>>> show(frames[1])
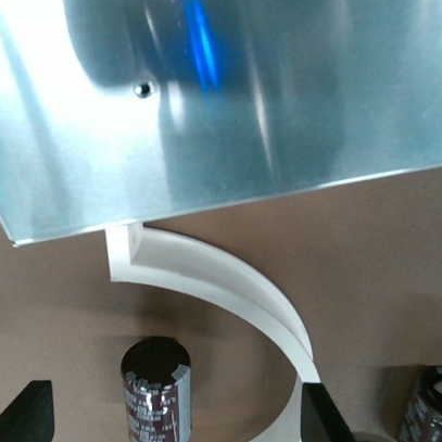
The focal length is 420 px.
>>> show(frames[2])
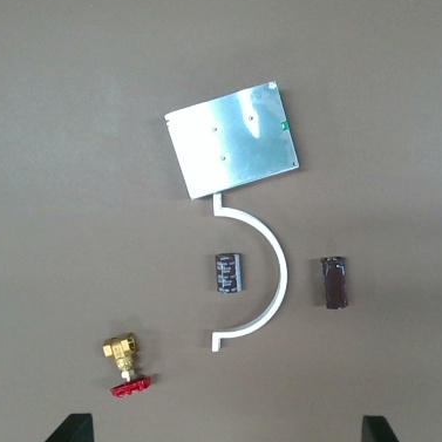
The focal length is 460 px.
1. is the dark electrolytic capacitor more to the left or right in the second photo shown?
Right.
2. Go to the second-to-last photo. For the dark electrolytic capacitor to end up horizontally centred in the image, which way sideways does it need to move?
Right.
